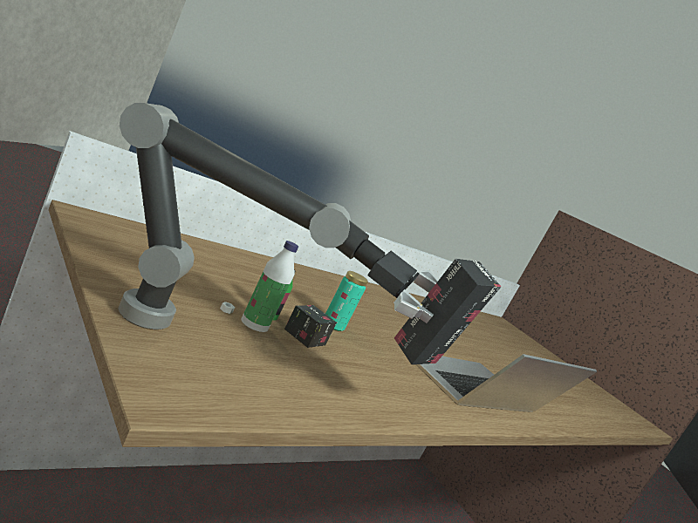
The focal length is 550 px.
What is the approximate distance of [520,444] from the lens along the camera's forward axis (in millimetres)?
1354

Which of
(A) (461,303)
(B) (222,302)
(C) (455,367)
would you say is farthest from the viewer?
(C) (455,367)

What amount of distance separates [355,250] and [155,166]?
1.236ft

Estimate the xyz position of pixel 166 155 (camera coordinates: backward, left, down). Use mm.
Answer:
(-946, 313, -181)

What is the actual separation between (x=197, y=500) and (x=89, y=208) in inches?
41.14

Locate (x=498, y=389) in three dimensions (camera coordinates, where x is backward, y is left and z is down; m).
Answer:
(-1.327, -0.359, 0.307)

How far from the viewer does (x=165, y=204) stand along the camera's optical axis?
0.954 m

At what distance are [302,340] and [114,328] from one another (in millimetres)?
428

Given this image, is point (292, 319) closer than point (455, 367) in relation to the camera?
Yes

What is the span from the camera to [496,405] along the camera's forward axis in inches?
55.56

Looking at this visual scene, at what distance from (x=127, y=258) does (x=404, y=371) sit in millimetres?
707

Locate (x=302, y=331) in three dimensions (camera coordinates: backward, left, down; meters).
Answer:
(-1.246, 0.105, 0.158)

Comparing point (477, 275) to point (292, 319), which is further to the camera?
point (292, 319)

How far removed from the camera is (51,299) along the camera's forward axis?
1.465 meters

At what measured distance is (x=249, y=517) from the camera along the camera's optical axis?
1.889 m

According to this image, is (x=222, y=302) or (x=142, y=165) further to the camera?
(x=222, y=302)

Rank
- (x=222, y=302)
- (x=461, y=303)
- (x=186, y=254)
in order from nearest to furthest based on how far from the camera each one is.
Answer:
(x=461, y=303), (x=186, y=254), (x=222, y=302)

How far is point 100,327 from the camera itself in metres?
0.922

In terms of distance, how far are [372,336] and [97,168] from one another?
829mm

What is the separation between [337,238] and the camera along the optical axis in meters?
1.008

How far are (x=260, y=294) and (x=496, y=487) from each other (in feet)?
5.883

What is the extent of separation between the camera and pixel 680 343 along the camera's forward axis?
2.035 meters

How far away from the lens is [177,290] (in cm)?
120.0
